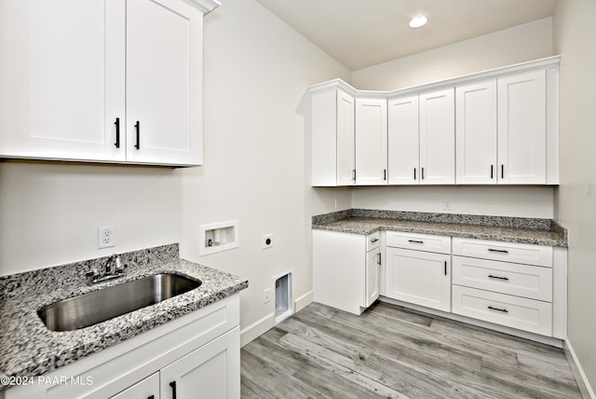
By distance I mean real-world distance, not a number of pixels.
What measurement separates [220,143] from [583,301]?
268cm

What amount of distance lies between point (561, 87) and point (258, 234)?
2.89 m

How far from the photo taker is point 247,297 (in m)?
2.36

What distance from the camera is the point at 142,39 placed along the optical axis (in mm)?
1370

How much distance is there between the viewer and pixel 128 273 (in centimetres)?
155

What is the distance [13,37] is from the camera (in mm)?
1021

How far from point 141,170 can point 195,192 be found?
1.26 feet

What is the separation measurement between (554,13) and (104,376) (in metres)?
4.18

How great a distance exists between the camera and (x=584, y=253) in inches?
70.3

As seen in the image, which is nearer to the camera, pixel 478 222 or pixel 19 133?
pixel 19 133

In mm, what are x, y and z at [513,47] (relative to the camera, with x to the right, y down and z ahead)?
(2232, -1576, 2877)

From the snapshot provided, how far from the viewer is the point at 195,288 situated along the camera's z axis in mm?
1445

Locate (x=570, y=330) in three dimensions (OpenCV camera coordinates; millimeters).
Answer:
(2065, 992, 2107)

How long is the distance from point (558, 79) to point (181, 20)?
9.95 feet

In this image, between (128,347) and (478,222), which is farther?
(478,222)

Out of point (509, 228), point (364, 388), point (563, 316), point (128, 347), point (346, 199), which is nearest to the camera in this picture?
point (128, 347)

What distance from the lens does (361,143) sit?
10.7 feet

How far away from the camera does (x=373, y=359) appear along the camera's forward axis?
84.2 inches

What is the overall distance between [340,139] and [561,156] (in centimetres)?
192

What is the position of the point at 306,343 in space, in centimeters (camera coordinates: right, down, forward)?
(7, 122, 235)

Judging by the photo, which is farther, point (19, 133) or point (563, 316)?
point (563, 316)

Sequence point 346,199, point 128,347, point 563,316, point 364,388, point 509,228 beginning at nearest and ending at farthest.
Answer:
point 128,347
point 364,388
point 563,316
point 509,228
point 346,199

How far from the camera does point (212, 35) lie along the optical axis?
2.04m
